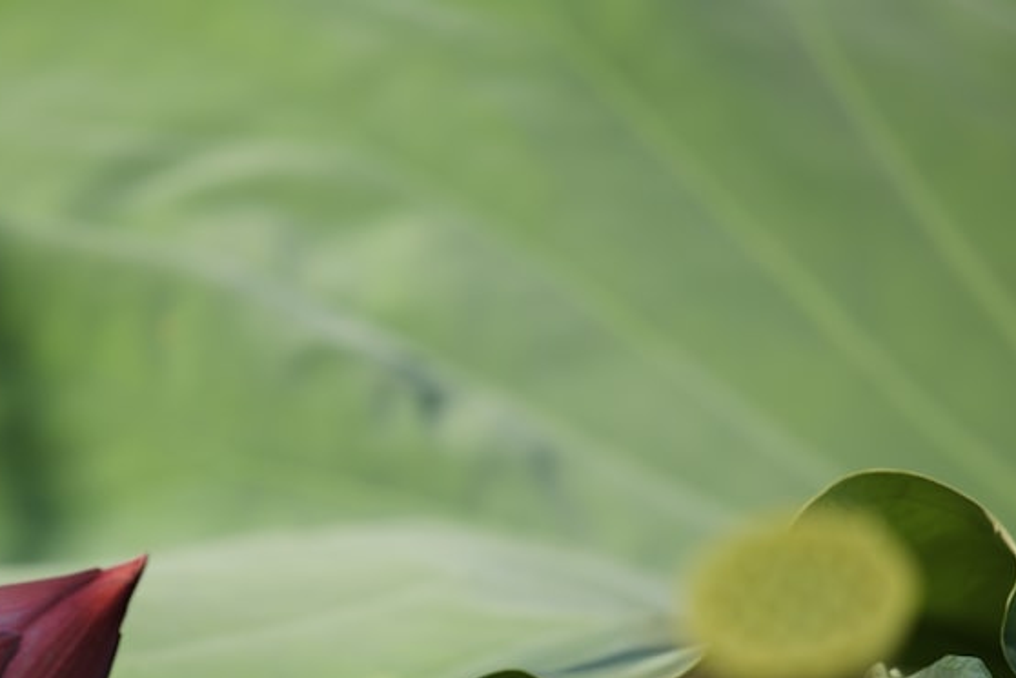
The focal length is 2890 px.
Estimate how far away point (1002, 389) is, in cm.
73.7
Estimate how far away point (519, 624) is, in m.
0.651
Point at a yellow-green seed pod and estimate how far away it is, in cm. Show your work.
Location: (802, 602)
Opposite edges: (689, 633), (918, 571)
Size in pixels = sqrt((918 - 689)^2 + (633 - 571)^2) = 237 px
Actual size: about 4.6 cm
Depth = focal length * actual size / size in pixels = 2890 * 4.6 / 237 = 56.1 cm
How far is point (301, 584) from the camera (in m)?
0.686
